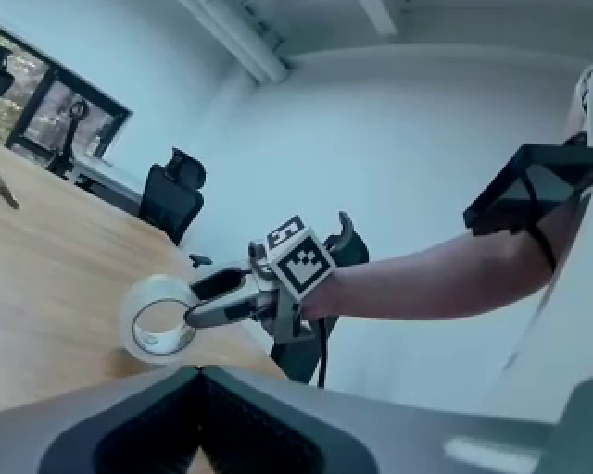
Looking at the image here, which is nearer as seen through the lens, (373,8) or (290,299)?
(290,299)

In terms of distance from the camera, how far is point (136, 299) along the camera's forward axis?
0.288 metres

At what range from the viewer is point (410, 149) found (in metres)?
1.559

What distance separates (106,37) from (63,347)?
2928 millimetres

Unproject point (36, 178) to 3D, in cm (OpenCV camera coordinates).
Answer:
(-73.8, -17.2, 56.4)

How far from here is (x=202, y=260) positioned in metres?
1.747

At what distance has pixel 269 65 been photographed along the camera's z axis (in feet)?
7.634

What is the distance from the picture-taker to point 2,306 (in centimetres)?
18.3

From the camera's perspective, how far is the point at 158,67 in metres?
2.253

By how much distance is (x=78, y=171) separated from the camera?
4.581ft

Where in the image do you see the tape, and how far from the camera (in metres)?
(160,321), 0.444 metres

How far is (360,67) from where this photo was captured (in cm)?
198.6

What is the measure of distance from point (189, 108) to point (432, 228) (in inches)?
97.86

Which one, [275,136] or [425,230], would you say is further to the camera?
[275,136]

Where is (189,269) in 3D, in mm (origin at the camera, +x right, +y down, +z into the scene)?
(-349, 114, 892)

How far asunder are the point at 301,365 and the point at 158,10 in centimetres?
315.2

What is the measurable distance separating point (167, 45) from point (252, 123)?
1.229m
